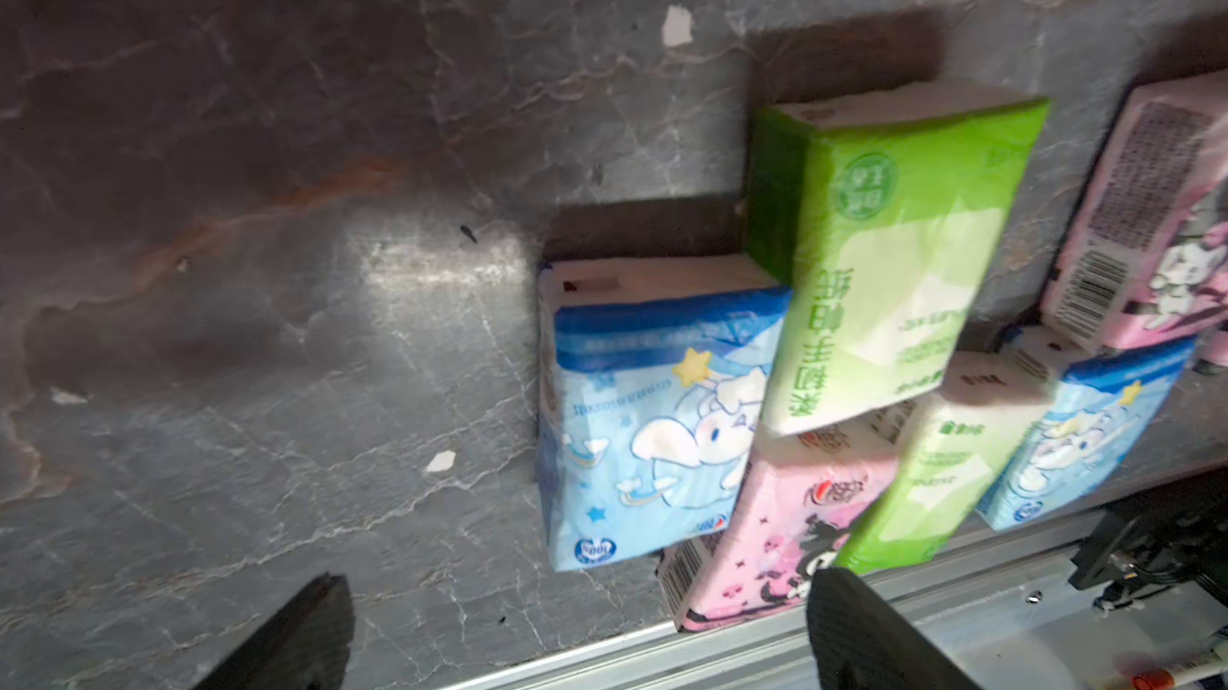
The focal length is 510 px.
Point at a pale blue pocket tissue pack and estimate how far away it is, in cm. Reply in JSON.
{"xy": [660, 334], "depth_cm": 10.6}
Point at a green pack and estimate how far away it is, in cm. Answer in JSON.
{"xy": [884, 175], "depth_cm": 9.9}
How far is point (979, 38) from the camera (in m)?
0.122
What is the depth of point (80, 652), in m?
0.142
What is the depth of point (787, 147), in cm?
10.5
